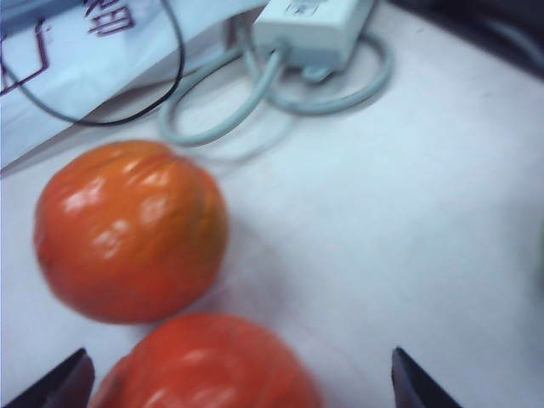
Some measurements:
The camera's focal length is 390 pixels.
1. how far away is the spot at pixel (x=252, y=388) from the spot at pixel (x=275, y=204)
(Unit: centimeters)
12.4 cm
2. how far away is the spot at pixel (x=510, y=165) from the spot at pixel (x=487, y=31)
(Unit: centimeters)
10.8 cm
3. how far away is the spot at pixel (x=367, y=92) from the spot at pixel (x=388, y=238)
(Unit: centimeters)
9.9 cm
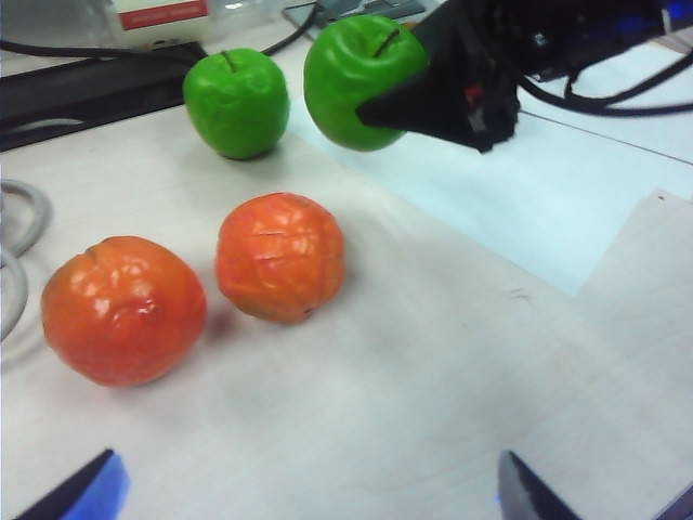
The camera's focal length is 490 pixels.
4. how far away is the spot at pixel (x=629, y=444) from the spot at pixel (x=560, y=315)
(Unit: centimeters)
8.5 cm
5. how far away is the spot at pixel (x=407, y=310) from the spot at pixel (x=40, y=72)
(Unit: centimeters)
41.3 cm
6. how far away is the spot at pixel (x=452, y=278) from the spot at pixel (x=187, y=274)
(Unit: centimeters)
17.4 cm
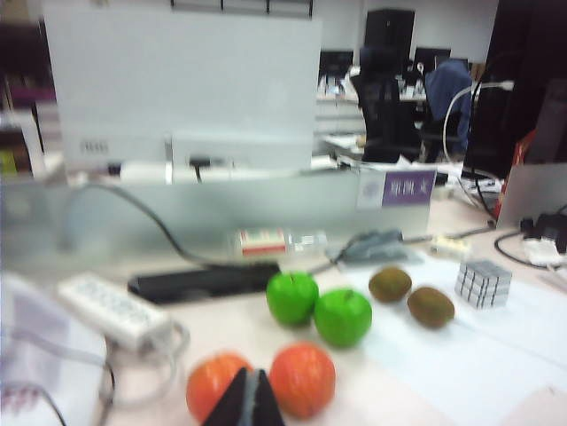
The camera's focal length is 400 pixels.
7. how far away is the spot at pixel (x=73, y=101) from the spot at pixel (x=377, y=366)
(Unit: centimeters)
77.1 cm
8. how far away is the spot at pixel (x=8, y=334) from the spot at pixel (x=431, y=193)
(Unit: centimeters)
77.9 cm
9. how far away is the spot at pixel (x=492, y=327) from the spot at pixel (x=170, y=174)
(Unit: centimeters)
68.2 cm
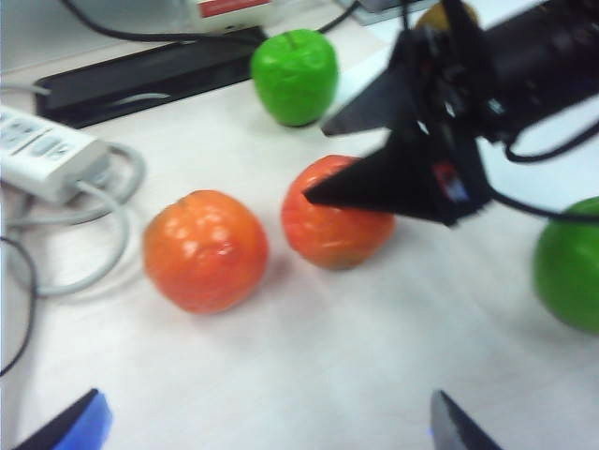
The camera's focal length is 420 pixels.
10. how far away is the spot at pixel (x=205, y=57) from the spot at pixel (x=556, y=246)
(Unit: centimeters)
38.5 cm
11. how far away is the spot at pixel (x=431, y=31) from the spot at pixel (x=77, y=82)
(Unit: centimeters)
37.6 cm
12. how far away is the spot at pixel (x=545, y=279) from the spot at pixel (x=571, y=423)
(Unit: centimeters)
8.0 cm
